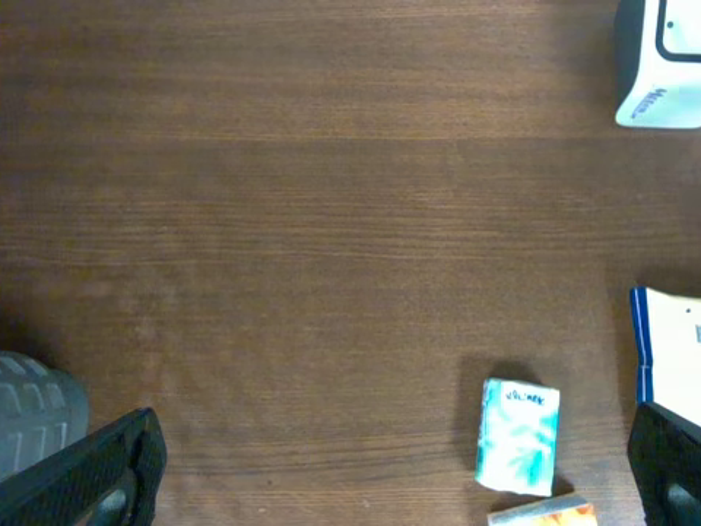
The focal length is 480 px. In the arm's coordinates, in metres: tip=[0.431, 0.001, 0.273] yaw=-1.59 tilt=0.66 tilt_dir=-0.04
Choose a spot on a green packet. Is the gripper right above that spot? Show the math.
Green packet: at (517, 443)
Spot straight below the gripper: (393, 381)
Offset right in the picture ~ 0.089 m
Offset up in the picture ~ -0.042 m
Picture right, in the arm's axes = (cos(yaw), sin(yaw)) = (cos(-1.59), sin(-1.59)) = (-0.019, -1.000)
Picture up, in the arm's axes = (-sin(yaw), cos(yaw)) = (1.000, -0.019)
Move = offset right * picture right + offset up * picture up = 0.089 * (-0.019, -1.000) + (-0.042) * (1.000, -0.019) = (-0.044, -0.088) m
Target = tip + move = (0.431, 0.001) + (-0.044, -0.088) = (0.387, -0.087) m
Length of the move = sqrt((-0.044)**2 + (-0.088)**2) = 0.098 m
Lined up (within 0.02 m)? 0.098 >= 0.02, so no
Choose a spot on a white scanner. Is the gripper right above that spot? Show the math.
White scanner: at (685, 38)
Spot straight below the gripper: (393, 381)
Offset right in the picture ~ 0.217 m
Offset up in the picture ~ 0.254 m
Picture right, in the arm's axes = (cos(yaw), sin(yaw)) = (cos(-1.59), sin(-1.59)) = (-0.019, -1.000)
Picture up, in the arm's axes = (-sin(yaw), cos(yaw)) = (1.000, -0.019)
Move = offset right * picture right + offset up * picture up = 0.217 * (-0.019, -1.000) + 0.254 * (1.000, -0.019) = (0.250, -0.222) m
Target = tip + move = (0.431, 0.001) + (0.250, -0.222) = (0.681, -0.221) m
Length of the move = sqrt(0.250**2 + (-0.222)**2) = 0.334 m
Lined up (within 0.02 m)? 0.334 >= 0.02, so no
